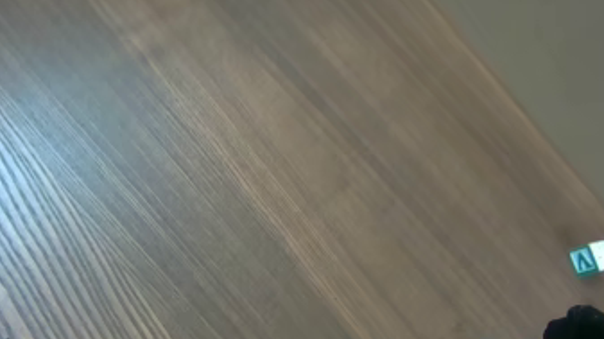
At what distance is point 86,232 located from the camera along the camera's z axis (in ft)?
1.431

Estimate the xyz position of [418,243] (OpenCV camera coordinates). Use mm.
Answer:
(112, 71, 574)

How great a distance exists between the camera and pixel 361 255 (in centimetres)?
53.8

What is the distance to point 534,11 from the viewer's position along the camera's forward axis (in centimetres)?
65.0

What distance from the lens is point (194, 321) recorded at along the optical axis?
447 millimetres

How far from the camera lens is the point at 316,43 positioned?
0.615 metres

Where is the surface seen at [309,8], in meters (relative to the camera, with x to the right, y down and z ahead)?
(0.008, -0.178, 0.632)

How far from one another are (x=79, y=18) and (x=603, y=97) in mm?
555

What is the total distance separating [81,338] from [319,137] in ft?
0.915

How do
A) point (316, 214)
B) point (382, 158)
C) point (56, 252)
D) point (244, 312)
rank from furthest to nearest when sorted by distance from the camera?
point (382, 158)
point (316, 214)
point (244, 312)
point (56, 252)

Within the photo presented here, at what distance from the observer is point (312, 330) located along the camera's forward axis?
1.602 feet

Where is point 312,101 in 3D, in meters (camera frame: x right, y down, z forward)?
(0.010, -0.069, 0.583)

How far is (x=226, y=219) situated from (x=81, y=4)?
23.3 centimetres

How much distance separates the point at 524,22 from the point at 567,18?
49mm

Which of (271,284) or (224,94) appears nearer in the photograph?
(271,284)

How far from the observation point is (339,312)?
506 mm

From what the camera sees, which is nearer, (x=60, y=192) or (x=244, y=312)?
(x=60, y=192)

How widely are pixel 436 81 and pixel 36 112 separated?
1.421 feet

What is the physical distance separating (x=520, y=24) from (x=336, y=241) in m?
0.349

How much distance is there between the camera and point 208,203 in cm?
49.0

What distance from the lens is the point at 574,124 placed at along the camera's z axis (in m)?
0.692

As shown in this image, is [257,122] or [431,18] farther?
[431,18]

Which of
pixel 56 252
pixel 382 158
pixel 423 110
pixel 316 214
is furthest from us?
pixel 423 110
